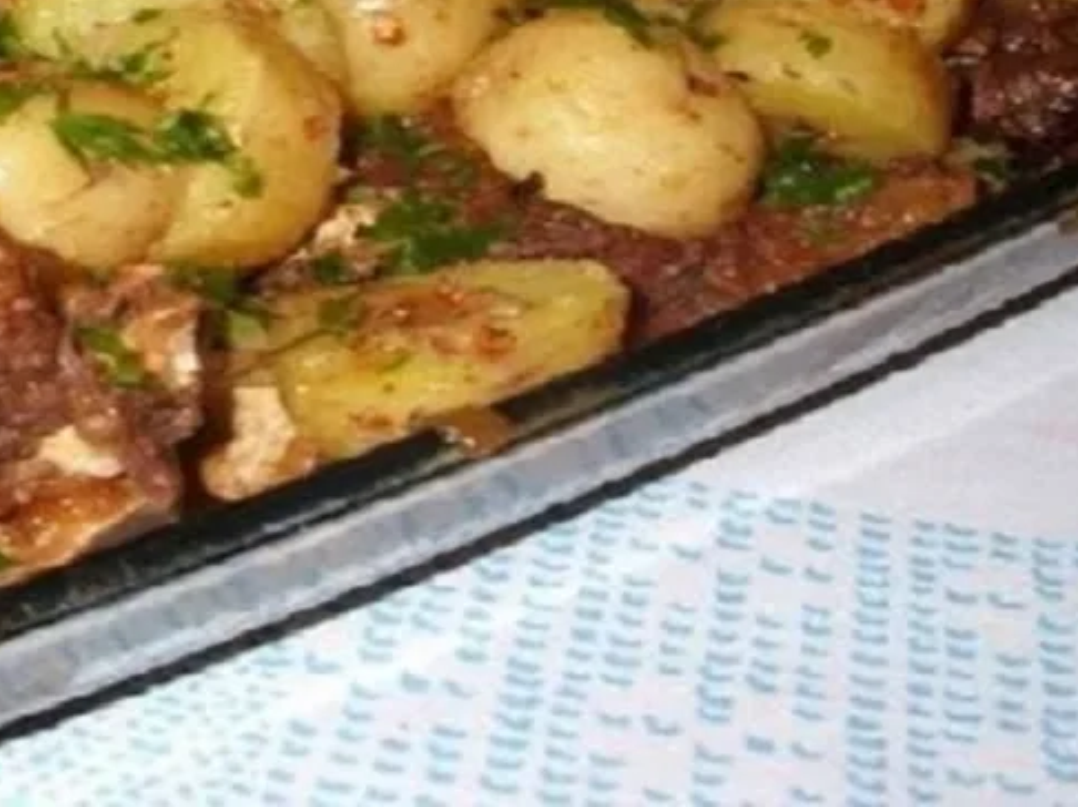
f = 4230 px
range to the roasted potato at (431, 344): 65.4 centimetres.
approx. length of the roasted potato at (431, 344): 6.2 centimetres.
